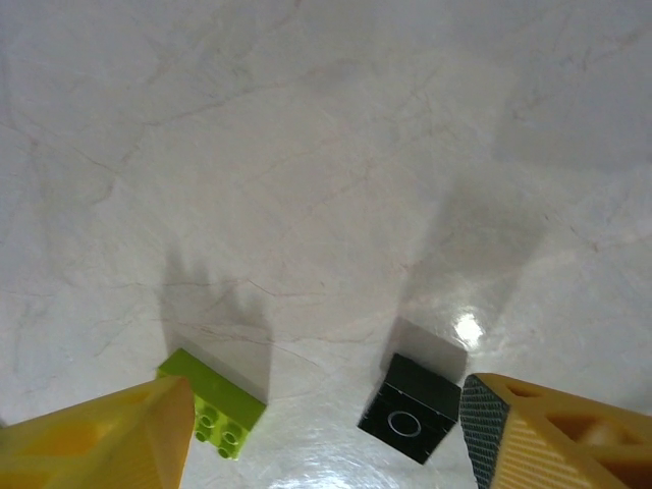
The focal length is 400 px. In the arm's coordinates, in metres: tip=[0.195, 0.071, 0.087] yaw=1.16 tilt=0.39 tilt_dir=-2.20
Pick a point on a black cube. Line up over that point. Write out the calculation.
Black cube: at (413, 421)
Where the gripper would land: (399, 263)
Gap right in the picture ≈ 0.013 m
Gap up in the picture ≈ -0.059 m
Picture right, in the arm's axes = (cos(yaw), sin(yaw)) = (cos(1.16), sin(1.16)) = (0.399, 0.917)
Picture up, in the arm's axes = (-sin(yaw), cos(yaw)) = (-0.917, 0.399)
Move = gap right × picture right + gap up × picture up = 0.013 × (0.399, 0.917) + (-0.059) × (-0.917, 0.399) = (0.059, -0.012) m
Goal = tip + move = (0.195, 0.071) + (0.059, -0.012) = (0.254, 0.059) m
Length of the move = √(0.059² + (-0.012)²) = 0.060 m
Lined up already (within 0.02 m)? 0.060 ≥ 0.02, so no
